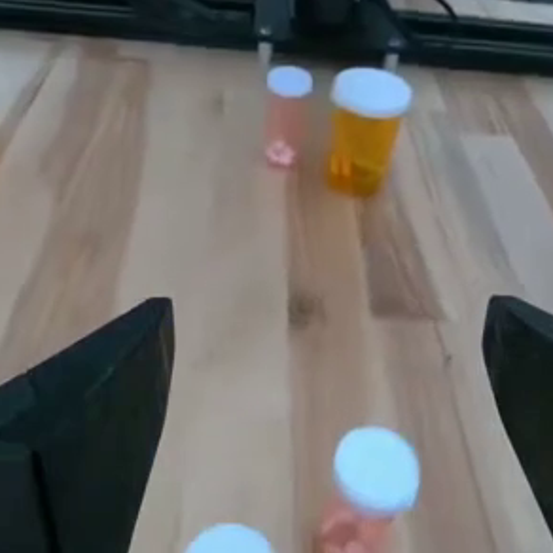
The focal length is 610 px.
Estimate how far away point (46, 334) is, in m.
0.284
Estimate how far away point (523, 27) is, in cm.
57.9
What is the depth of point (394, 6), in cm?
58.9
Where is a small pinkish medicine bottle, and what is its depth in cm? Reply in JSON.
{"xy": [374, 455], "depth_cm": 19.0}
